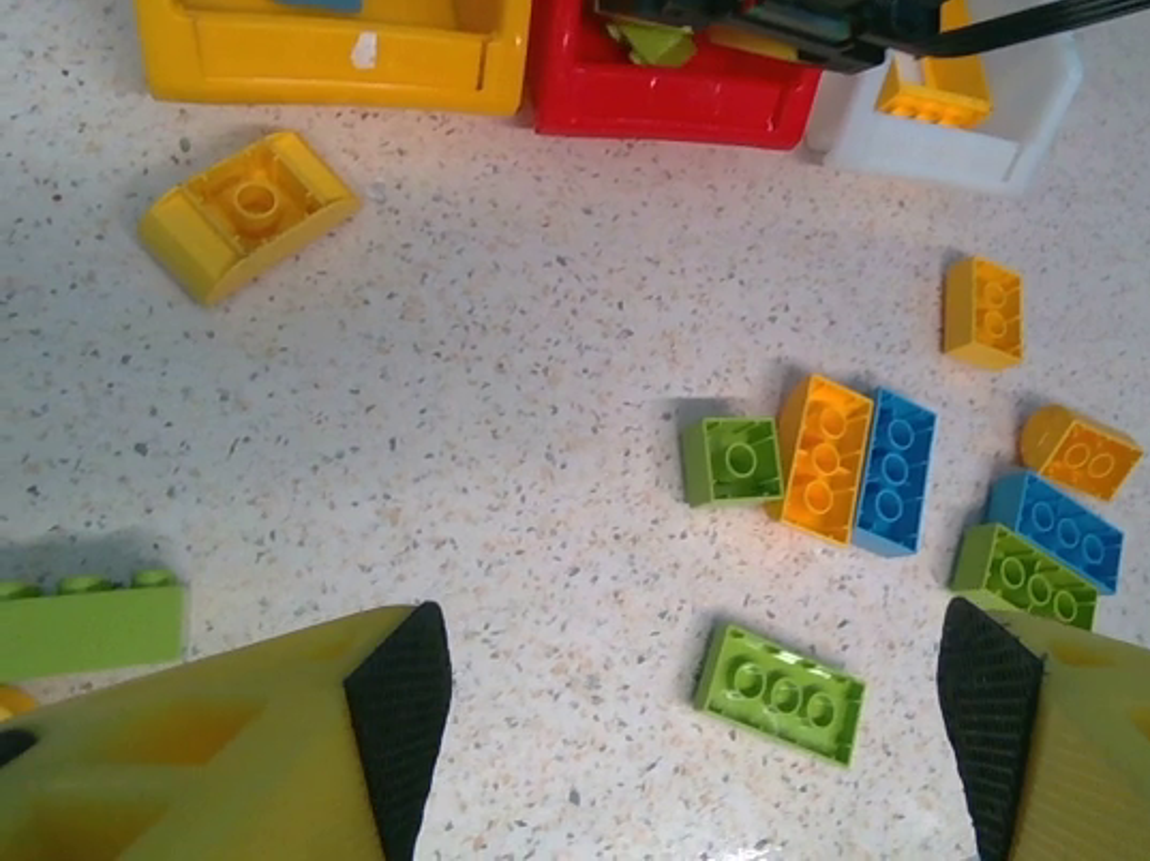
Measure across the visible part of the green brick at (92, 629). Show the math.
True size ≈ 2.5 cm
Edges: (87, 574), (96, 672)
Apparent size = sqrt((96 - 87)^2 + (672 - 574)^2) = 98 px
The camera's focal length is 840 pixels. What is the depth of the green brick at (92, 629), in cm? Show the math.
Depth = focal length * true size / apparent size = 840 * 2.5 / 98 = 21.4 cm
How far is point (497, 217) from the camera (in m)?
0.326
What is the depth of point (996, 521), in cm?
37.5
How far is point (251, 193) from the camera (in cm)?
27.0
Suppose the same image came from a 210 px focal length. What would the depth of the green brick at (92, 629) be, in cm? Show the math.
Depth = focal length * true size / apparent size = 210 * 2.5 / 98 = 5.4 cm
